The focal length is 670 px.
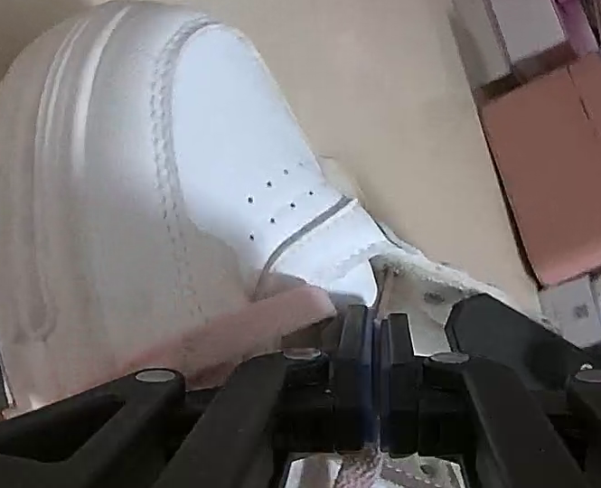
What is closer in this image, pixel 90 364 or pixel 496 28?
pixel 90 364

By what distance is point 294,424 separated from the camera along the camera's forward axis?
9.8 cm

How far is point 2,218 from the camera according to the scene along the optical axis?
0.12m

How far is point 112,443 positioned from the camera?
0.08 m

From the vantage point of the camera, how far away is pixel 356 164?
333mm

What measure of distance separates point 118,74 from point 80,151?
0.065ft

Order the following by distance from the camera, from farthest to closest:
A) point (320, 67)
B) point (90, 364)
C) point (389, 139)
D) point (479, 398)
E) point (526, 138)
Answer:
point (526, 138)
point (389, 139)
point (320, 67)
point (90, 364)
point (479, 398)

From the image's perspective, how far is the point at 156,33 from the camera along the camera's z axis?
142 millimetres

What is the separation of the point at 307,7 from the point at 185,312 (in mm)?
262

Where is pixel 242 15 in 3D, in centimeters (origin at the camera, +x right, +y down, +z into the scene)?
(-2.7, -9.9, 28.2)

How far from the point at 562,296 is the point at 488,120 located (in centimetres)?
17.2

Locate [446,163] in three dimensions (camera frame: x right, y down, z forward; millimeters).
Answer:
(101, -56, 454)

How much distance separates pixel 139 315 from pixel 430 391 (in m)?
0.05

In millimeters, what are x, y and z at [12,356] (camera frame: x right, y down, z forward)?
(-57, 23, 122)

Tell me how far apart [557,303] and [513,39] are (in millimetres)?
277

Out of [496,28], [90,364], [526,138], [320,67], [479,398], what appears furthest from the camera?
[496,28]

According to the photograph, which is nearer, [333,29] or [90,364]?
[90,364]

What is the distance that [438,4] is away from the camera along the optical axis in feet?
1.97

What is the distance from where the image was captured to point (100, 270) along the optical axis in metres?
0.12

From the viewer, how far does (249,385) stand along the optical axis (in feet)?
0.31

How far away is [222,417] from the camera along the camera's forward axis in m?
0.09

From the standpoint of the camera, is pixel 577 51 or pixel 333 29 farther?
pixel 577 51
